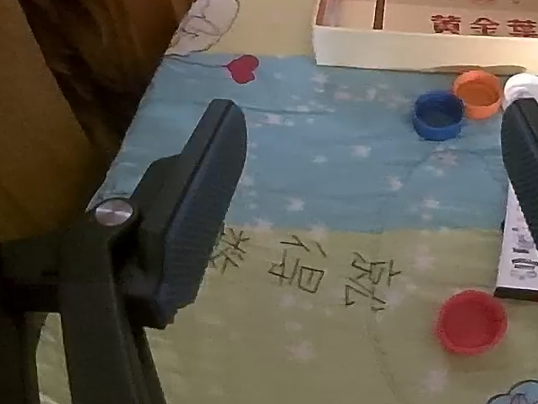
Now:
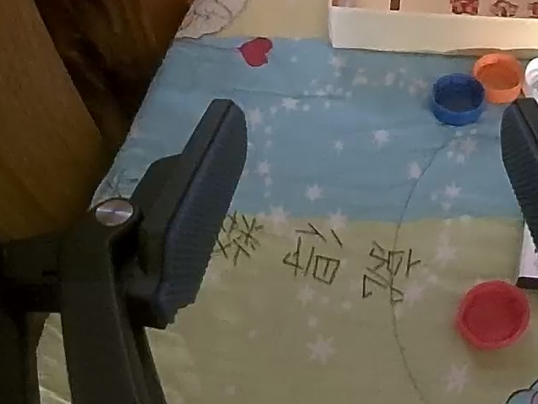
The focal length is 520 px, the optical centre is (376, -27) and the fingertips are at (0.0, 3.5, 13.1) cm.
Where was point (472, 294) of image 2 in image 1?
[450, 303]
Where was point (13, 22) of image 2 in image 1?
[1, 35]
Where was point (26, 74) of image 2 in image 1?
[14, 86]
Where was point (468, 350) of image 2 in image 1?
[446, 355]
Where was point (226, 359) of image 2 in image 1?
[210, 360]
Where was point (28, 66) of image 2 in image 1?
[15, 78]
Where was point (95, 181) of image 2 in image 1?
[87, 189]
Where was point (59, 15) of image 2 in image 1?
[48, 29]
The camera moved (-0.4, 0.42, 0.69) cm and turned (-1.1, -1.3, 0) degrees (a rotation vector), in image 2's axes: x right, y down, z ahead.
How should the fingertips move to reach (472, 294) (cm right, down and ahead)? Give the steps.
In image 1: (450, 303)
Lens distortion: too large to triangulate
Depth by eye ~ 19.2 cm
Right of the camera ~ 4.2 cm
Down from the camera ~ 13.9 cm
Offset = (right, down, depth) - fingertips = (4.2, 13.9, 19.2) - (0.0, 3.5, 13.1) = (4.2, 10.4, 6.1) cm
Between the fingers? no
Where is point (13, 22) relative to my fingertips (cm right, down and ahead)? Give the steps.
In image 1: (1, 35)
Lens distortion: too large to triangulate
Depth by eye ~ 19.1 cm
Right of the camera ~ -16.3 cm
Down from the camera ~ 2.2 cm
Offset = (right, down, depth) - fingertips = (-16.3, 2.2, 19.1) - (0.0, 3.5, 13.1) = (-16.3, -1.3, 6.0) cm
Between the fingers? no
